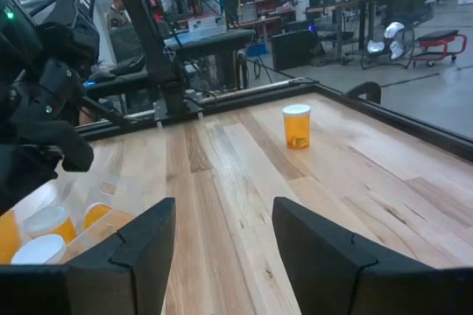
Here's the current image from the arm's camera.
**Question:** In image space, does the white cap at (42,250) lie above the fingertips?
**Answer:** no

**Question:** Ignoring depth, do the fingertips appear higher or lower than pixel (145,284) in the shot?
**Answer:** higher

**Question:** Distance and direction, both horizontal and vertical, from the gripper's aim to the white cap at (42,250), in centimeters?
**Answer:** left: 15.1; down: 10.9

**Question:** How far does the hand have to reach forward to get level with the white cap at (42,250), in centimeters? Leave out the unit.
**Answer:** 11.2

